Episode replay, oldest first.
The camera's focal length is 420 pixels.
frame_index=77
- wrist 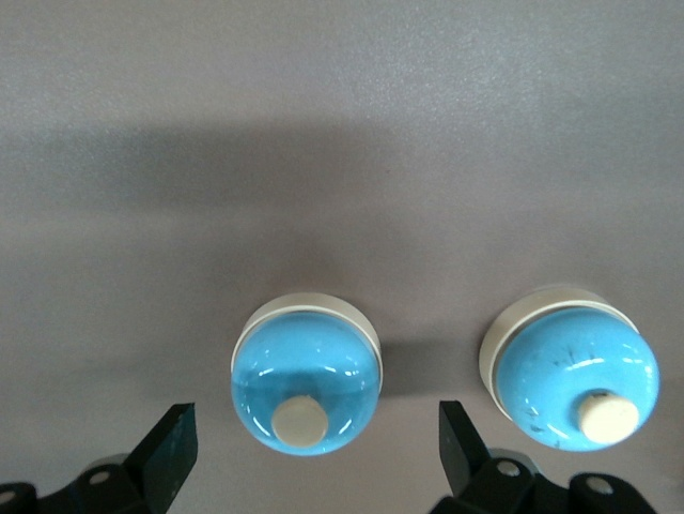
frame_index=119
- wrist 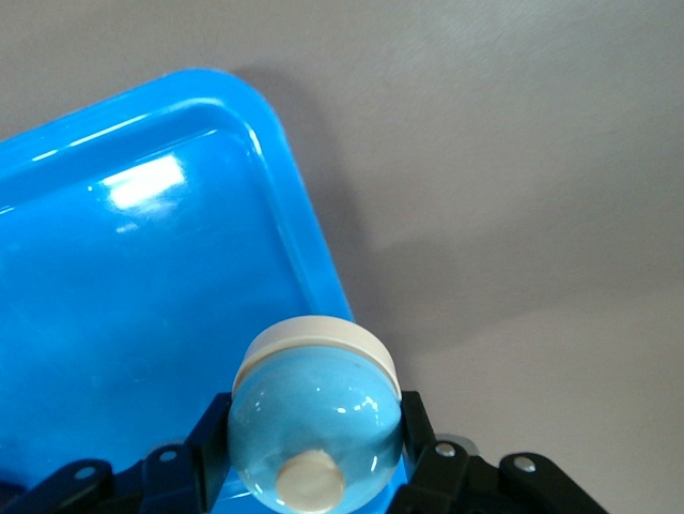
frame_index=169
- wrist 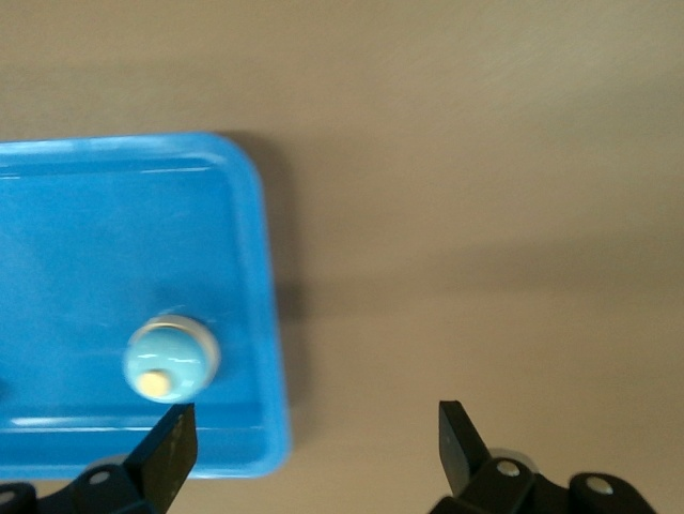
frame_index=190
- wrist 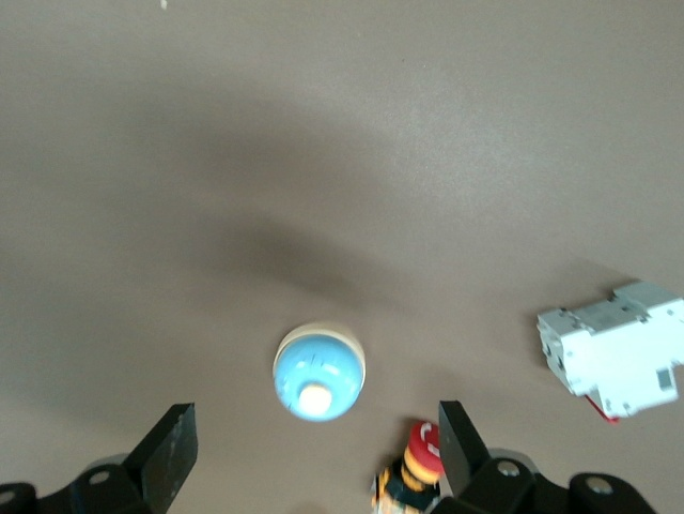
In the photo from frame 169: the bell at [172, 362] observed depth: 11.3 inches.
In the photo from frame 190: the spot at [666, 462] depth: 11.9 inches.
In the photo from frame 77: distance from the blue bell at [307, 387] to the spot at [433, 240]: 2.9 inches.
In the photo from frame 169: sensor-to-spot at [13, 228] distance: 11.6 inches.
